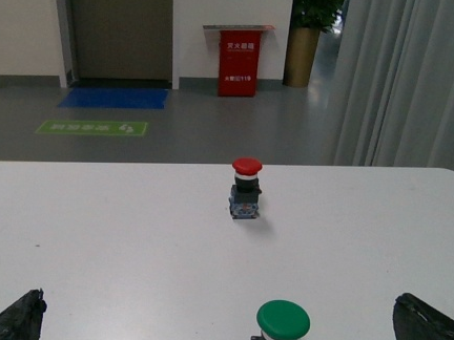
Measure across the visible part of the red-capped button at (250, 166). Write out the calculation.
True span ~ 3.7 cm
Edges: (232, 166), (262, 166)
Span in pixels = 262 - 232 = 30 px
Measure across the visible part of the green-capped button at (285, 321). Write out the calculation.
True span ~ 3.6 cm
Edges: (258, 321), (309, 321)
Span in pixels = 309 - 258 = 51 px
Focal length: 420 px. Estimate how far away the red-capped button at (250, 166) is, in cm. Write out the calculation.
Distance = focal length * true span / span in pixels = 420 * 3.7 / 30 = 51.8 cm
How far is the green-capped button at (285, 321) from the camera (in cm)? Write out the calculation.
Distance = focal length * true span / span in pixels = 420 * 3.6 / 51 = 29.6 cm
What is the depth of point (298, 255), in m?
0.488
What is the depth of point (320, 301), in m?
0.423
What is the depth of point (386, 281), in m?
0.450
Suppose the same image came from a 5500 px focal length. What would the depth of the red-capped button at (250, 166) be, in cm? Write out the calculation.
Distance = focal length * true span / span in pixels = 5500 * 3.7 / 30 = 678.3 cm
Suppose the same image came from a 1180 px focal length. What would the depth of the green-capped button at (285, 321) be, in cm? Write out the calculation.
Distance = focal length * true span / span in pixels = 1180 * 3.6 / 51 = 83.3 cm
